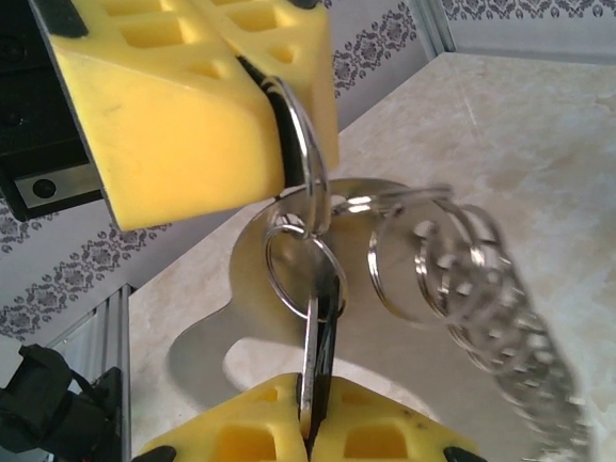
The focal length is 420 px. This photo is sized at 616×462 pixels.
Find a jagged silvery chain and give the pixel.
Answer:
[487, 302]

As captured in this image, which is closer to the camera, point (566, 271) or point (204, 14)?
point (204, 14)

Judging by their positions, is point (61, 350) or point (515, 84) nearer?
point (515, 84)

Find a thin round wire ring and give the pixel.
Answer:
(270, 272)

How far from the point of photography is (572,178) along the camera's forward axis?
0.403 metres

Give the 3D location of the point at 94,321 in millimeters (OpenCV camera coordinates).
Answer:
(-369, 157, 720)

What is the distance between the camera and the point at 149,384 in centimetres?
51.7

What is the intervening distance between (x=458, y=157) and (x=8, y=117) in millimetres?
492

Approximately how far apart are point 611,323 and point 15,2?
14.36 inches

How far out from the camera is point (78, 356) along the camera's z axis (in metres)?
0.662

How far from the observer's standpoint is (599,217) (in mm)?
358

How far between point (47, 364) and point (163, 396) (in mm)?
129

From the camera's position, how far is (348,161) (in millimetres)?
653

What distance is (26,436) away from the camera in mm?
407

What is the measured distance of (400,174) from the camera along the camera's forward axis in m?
0.558

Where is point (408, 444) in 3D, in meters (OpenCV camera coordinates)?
(0.016, 0.034, 0.065)

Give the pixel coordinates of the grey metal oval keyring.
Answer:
[312,185]

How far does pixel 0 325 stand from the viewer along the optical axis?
704mm

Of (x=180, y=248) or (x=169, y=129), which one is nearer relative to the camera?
(x=169, y=129)

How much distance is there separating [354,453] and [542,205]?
399 mm
